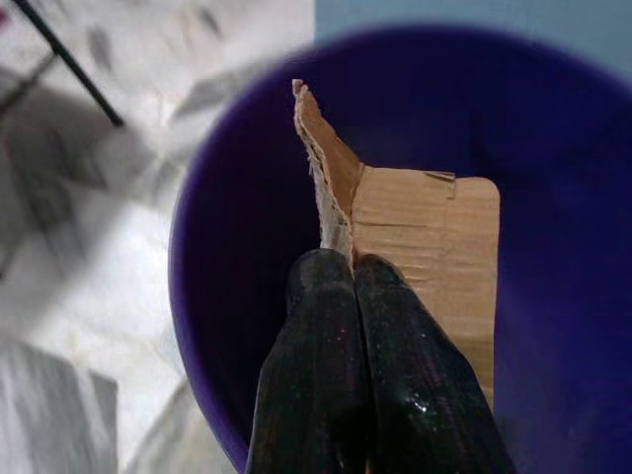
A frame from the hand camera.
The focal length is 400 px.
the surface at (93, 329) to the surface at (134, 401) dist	16 centimeters
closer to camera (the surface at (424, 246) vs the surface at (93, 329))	The surface at (424, 246)
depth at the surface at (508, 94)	25 centimeters
